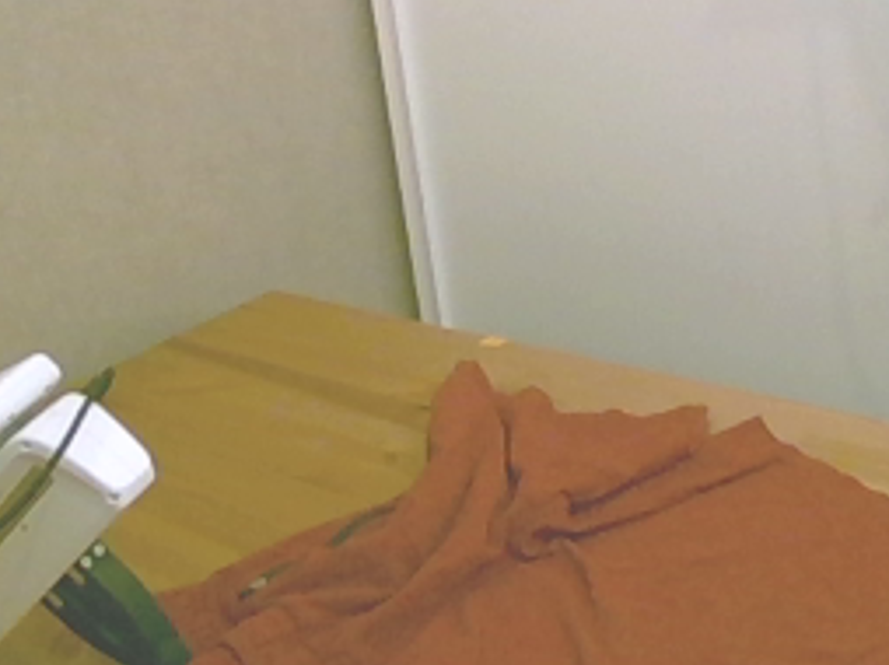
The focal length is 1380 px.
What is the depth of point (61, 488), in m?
0.77
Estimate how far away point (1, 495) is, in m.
0.80
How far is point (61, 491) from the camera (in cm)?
77.4
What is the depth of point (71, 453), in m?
0.76
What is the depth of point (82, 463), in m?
0.76
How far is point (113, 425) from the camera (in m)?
0.78
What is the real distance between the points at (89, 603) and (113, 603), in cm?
1.9
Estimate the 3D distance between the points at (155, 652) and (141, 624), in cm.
1.8
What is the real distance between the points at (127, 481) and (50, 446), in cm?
4.6
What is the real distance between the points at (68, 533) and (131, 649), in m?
0.09
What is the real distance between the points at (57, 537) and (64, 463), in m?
0.06
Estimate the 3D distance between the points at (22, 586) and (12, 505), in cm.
5.5
